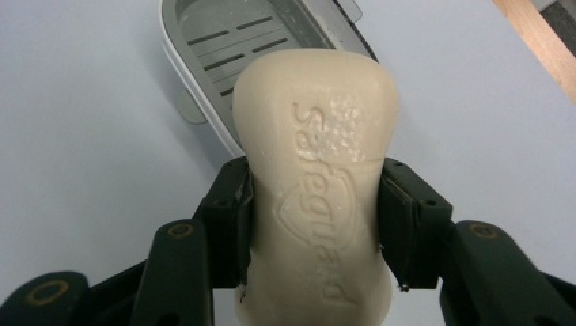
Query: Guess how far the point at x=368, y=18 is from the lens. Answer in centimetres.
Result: about 22.4 cm
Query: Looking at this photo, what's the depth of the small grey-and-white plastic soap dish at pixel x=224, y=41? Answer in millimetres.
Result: about 156 mm
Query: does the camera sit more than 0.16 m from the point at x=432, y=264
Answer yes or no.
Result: no
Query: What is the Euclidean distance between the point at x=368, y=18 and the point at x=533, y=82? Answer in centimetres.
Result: about 14.7 cm
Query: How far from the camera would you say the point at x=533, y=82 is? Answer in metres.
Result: about 0.241 m
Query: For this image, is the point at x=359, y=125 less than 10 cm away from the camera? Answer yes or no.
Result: yes
